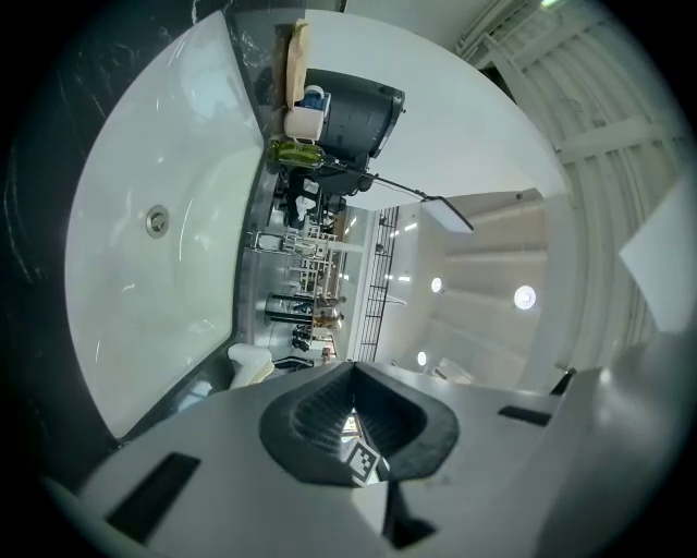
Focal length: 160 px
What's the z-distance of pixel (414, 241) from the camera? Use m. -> That's 6.602 m.
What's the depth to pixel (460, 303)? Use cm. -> 556.3 cm or so.
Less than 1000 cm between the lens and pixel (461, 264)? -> yes
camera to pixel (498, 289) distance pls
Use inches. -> Roughly 165.8 in.
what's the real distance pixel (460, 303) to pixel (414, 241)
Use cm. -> ~309.8 cm
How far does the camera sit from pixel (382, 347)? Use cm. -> About 698.7 cm.
